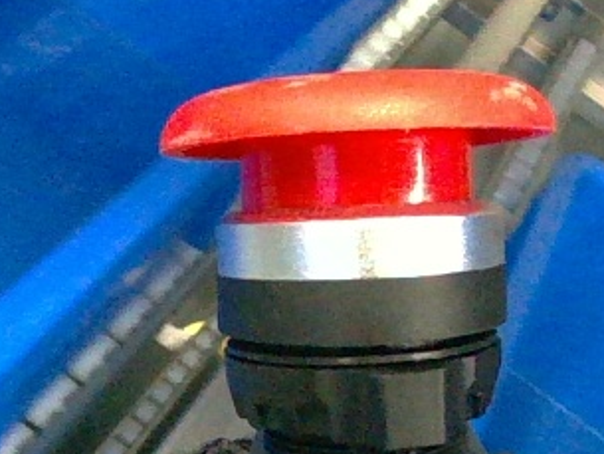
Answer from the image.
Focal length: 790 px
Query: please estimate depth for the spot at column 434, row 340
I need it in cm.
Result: 8 centimeters
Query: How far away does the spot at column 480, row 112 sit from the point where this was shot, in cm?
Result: 8 centimeters
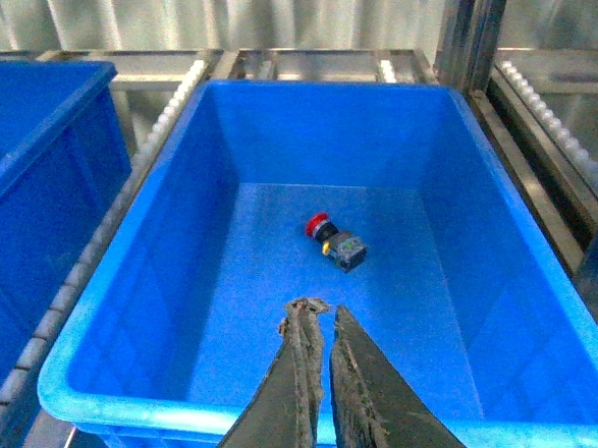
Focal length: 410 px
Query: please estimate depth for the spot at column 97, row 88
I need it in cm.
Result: 51 centimeters
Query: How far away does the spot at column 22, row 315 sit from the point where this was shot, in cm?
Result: 41 centimeters
